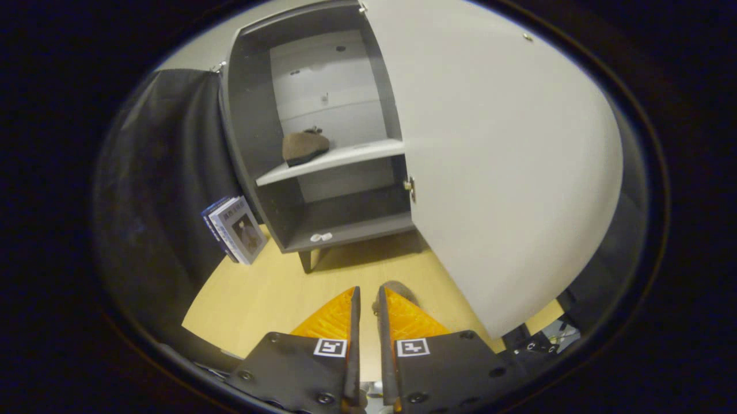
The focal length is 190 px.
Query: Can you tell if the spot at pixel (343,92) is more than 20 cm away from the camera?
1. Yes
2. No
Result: 1.
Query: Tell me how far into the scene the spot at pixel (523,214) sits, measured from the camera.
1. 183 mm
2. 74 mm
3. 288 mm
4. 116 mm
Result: 4.
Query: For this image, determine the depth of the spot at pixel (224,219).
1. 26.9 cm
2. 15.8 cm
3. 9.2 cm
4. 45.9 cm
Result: 4.
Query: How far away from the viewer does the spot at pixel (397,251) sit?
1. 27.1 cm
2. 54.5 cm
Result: 2.
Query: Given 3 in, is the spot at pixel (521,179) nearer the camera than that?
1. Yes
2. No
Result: 2.
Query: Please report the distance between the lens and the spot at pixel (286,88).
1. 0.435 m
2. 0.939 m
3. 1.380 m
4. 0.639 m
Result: 1.
